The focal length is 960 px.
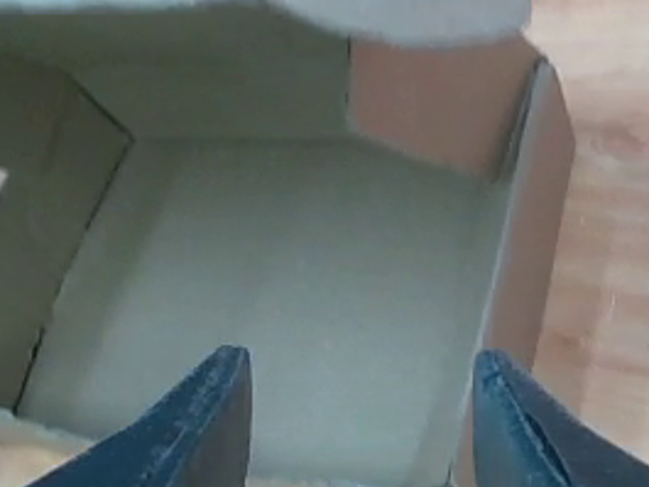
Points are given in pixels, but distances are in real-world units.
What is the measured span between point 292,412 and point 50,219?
6.86 inches

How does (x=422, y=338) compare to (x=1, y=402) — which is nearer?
(x=422, y=338)

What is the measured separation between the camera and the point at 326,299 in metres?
0.44

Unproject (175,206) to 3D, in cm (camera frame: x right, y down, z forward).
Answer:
(-7.8, -1.9, 50.8)

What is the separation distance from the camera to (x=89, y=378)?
47.6cm

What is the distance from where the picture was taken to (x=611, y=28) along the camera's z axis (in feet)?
1.50

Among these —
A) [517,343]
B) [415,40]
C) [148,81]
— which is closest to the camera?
[415,40]

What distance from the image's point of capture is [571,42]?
46.2cm

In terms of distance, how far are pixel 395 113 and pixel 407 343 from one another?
13.3cm

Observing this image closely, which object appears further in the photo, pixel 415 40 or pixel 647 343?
pixel 647 343

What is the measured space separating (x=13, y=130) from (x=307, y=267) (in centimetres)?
15.8

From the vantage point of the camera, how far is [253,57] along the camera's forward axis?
42.0 centimetres

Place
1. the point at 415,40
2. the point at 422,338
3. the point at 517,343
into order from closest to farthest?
the point at 415,40 < the point at 517,343 < the point at 422,338

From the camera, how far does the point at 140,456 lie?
0.10 m

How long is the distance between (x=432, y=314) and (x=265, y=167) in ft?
0.43

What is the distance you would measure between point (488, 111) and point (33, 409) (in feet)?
0.89

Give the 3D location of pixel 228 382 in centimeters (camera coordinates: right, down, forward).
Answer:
(-1.3, 1.9, 13.0)

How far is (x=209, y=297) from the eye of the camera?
471 millimetres

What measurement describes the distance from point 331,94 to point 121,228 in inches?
5.89

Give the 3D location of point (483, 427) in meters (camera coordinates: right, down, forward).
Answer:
(0.022, 0.025, 0.131)

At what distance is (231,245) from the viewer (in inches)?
18.94

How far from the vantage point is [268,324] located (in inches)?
17.68

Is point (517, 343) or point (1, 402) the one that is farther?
point (1, 402)
